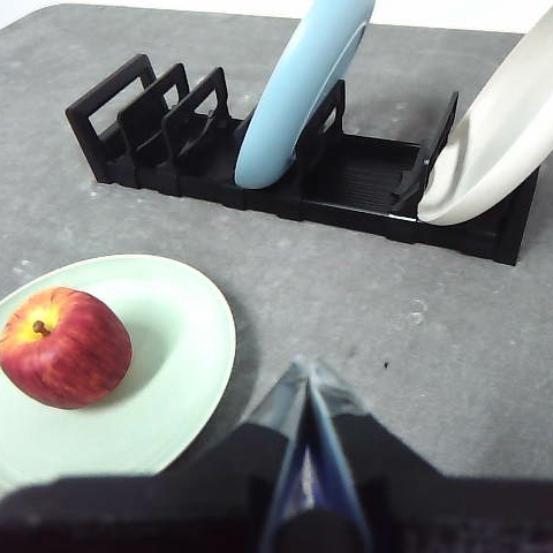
To fit around the apple located at (65, 350), the fingers should spread 75 millimeters.
